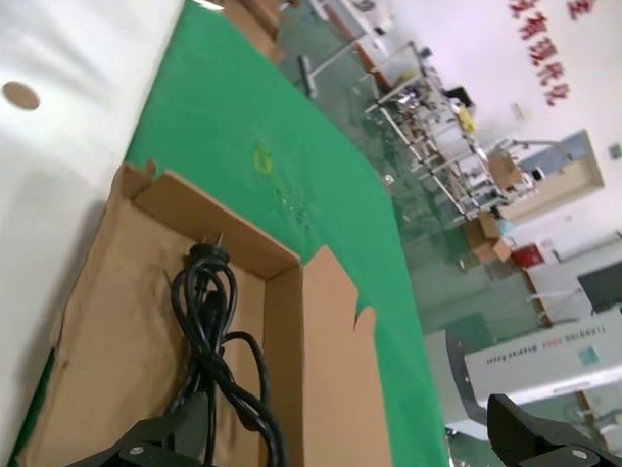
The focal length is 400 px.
What distance is the spot at x=565, y=222 from the camera at, in m? Number only.
=> 6.0
Next: the spot at x=605, y=218 or the spot at x=65, y=217, which is closer to the camera?
=> spot at x=65, y=217
Could you estimate how far the spot at x=384, y=67 is from the camera, in m? Number only.
=> 4.9
distance the spot at x=280, y=252 and the spot at x=384, y=67
(Unit: m) Number only.
=> 5.1
